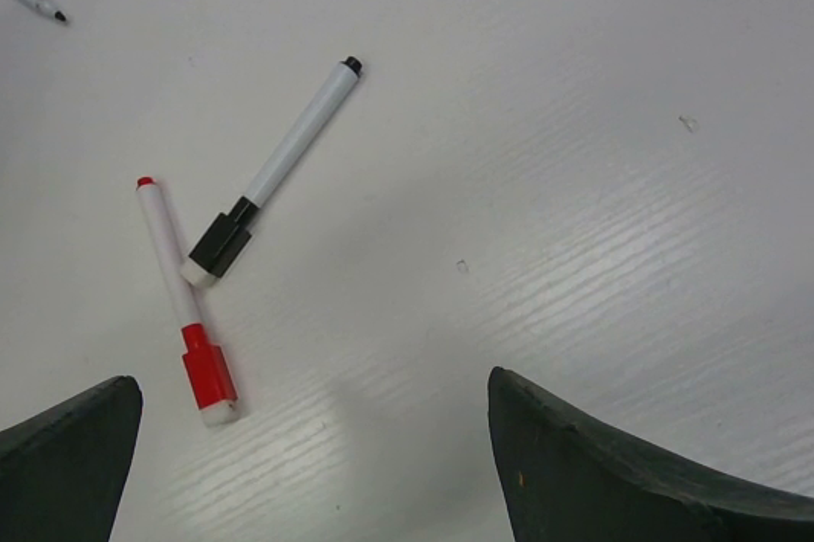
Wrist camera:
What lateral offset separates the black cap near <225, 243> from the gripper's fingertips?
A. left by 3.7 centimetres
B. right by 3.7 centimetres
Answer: A
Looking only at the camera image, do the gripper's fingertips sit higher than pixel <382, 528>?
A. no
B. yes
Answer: B
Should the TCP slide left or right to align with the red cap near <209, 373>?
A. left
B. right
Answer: A
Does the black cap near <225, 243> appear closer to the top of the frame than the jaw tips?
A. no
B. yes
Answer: B
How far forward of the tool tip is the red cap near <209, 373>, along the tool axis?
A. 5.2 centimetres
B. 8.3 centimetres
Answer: A
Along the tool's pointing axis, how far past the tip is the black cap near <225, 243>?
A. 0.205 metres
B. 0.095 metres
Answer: B
